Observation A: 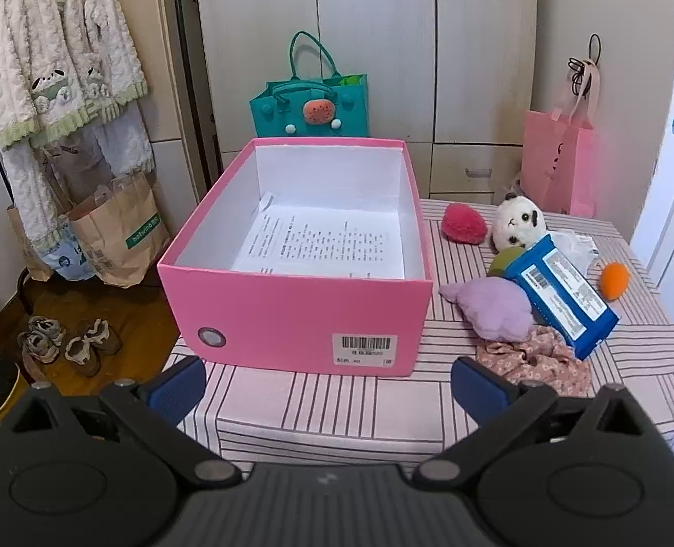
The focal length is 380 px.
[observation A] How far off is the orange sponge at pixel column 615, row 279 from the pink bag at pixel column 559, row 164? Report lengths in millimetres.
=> 590
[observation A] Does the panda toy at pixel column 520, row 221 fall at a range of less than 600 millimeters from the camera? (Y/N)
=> Y.
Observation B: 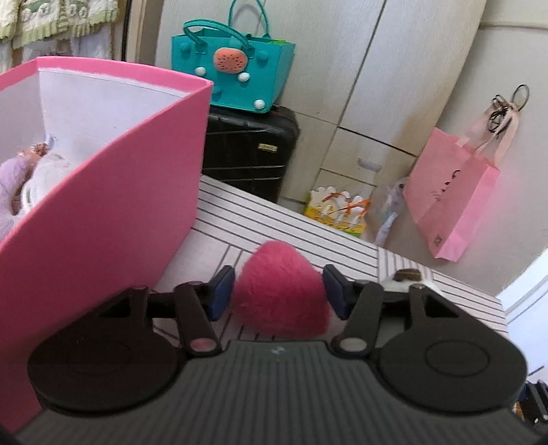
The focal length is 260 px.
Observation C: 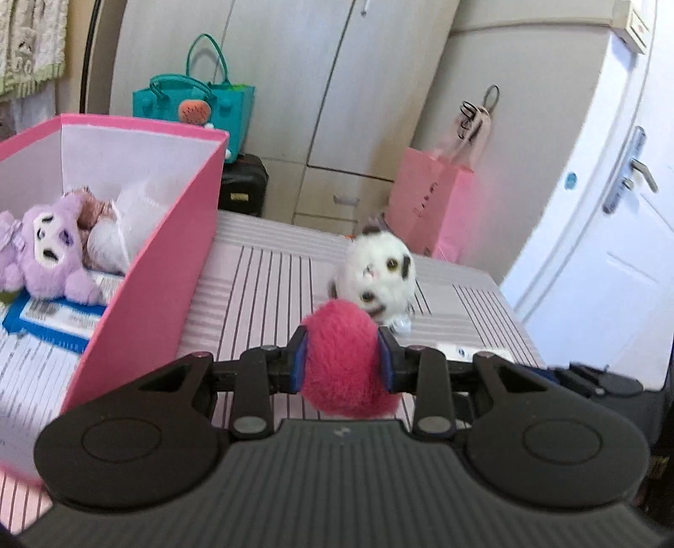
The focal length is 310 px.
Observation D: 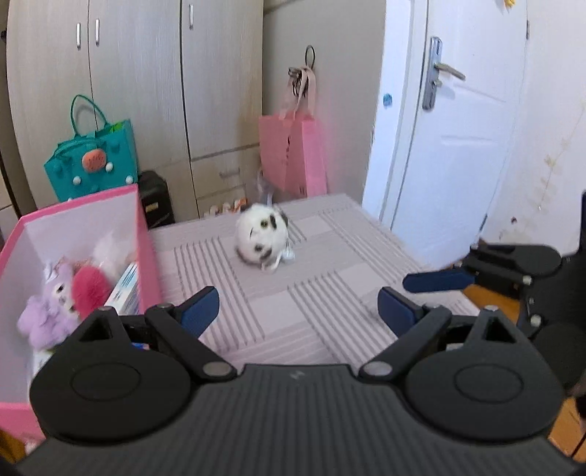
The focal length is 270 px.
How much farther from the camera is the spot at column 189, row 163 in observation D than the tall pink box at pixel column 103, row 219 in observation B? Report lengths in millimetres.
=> 990
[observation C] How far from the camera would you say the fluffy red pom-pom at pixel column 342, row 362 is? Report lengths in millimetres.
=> 125
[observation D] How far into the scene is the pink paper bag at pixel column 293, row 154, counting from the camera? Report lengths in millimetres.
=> 870
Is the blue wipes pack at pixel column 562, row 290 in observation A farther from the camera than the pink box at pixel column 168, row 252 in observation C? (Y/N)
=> Y.
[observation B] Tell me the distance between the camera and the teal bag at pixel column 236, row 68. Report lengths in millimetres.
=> 559
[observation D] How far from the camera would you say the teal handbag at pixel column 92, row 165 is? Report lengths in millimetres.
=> 636
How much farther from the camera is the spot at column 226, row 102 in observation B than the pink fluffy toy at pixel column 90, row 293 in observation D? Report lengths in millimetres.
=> 436
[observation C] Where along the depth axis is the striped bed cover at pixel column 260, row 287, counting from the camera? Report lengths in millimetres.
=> 275
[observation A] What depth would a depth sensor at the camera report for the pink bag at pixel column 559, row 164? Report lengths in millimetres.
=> 834
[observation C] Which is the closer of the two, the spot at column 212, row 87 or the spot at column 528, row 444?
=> spot at column 528, row 444
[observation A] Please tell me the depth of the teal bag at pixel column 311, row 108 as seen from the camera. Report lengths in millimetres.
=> 902
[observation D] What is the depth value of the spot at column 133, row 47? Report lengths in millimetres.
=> 678
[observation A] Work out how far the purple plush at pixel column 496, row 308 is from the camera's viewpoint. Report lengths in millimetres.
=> 336
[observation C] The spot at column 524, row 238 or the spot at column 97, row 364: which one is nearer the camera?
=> spot at column 97, row 364
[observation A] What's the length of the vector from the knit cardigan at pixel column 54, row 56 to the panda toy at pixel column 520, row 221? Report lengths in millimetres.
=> 1141
